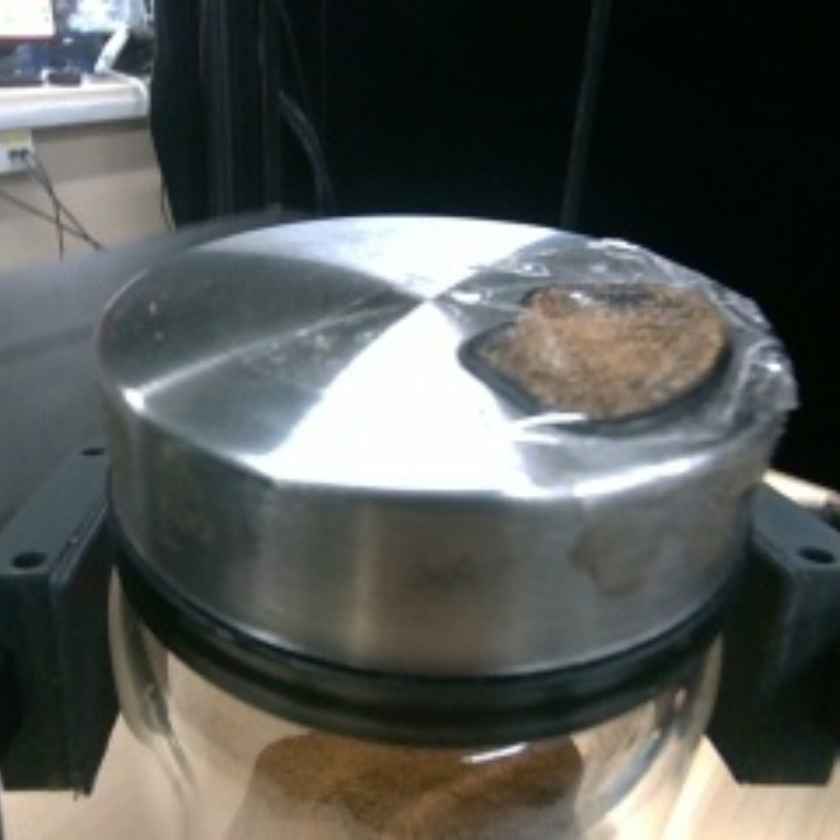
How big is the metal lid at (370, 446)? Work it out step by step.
True span ≈ 5.6 cm
Edge pixels: (110, 446), (771, 446)
Apparent span = 771 - 110 = 661 px
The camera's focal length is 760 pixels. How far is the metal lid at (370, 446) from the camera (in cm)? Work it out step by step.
Distance from the camera = focal length · true span / apparent span = 760 · 5.6 / 661 = 6.4 cm
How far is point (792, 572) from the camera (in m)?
0.072
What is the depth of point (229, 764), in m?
0.069
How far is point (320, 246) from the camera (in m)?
0.091
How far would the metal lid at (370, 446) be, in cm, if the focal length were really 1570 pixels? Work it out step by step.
Distance from the camera = focal length · true span / apparent span = 1570 · 5.6 / 661 = 13.3 cm
